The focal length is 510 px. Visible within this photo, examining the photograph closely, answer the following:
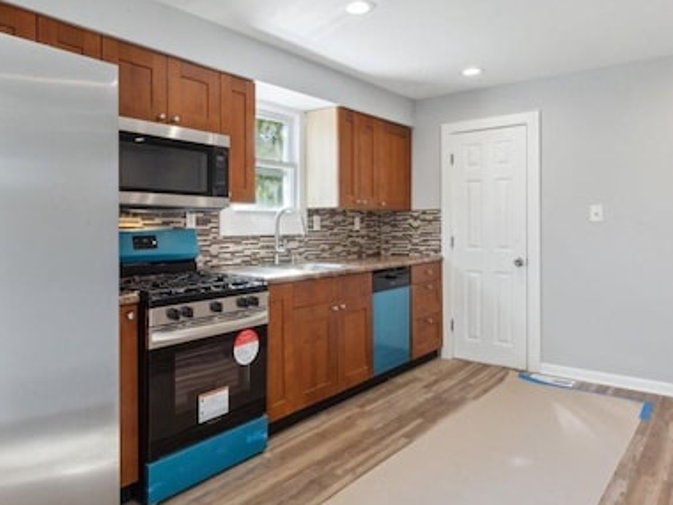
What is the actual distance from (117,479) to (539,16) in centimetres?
316

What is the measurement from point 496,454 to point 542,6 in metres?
2.41

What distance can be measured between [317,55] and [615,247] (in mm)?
2632

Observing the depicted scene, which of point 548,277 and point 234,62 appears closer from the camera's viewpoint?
point 234,62

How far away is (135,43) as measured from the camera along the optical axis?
7.92ft

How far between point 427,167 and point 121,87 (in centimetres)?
316

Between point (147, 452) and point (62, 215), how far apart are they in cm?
116

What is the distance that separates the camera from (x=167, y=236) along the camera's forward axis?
110 inches

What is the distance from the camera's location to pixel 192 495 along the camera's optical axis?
7.52 ft

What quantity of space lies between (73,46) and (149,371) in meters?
1.50

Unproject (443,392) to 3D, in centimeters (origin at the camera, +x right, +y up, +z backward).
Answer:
(74, -100, -383)

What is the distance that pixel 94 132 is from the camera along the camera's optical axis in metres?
1.65

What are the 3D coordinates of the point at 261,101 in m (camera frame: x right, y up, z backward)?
(-0.58, 1.14, -3.76)

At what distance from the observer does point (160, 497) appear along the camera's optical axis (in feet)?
7.23

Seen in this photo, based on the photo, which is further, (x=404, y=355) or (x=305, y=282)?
(x=404, y=355)

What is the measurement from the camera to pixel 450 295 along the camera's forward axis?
4816 millimetres

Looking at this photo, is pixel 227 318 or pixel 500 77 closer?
pixel 227 318

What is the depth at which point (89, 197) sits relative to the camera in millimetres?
1638

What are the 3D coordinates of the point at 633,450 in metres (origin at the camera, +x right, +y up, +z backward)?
(1.56, -1.05, -2.98)

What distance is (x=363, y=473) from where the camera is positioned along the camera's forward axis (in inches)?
101

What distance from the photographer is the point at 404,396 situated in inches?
146

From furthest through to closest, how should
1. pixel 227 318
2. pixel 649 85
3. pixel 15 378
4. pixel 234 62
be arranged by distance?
pixel 649 85, pixel 234 62, pixel 227 318, pixel 15 378

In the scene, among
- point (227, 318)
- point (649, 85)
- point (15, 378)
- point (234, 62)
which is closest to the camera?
point (15, 378)
